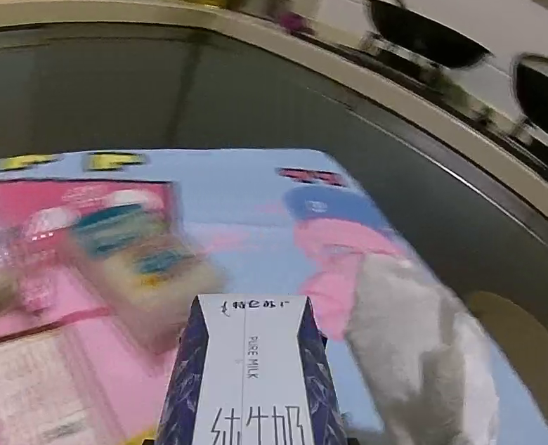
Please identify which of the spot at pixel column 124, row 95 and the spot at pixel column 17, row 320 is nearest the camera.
The spot at pixel column 17, row 320.
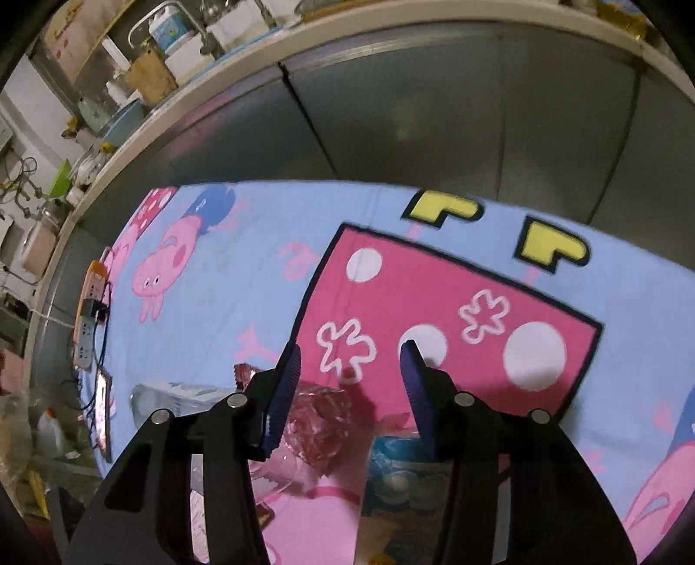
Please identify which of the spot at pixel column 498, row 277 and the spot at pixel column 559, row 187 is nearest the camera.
The spot at pixel column 498, row 277.
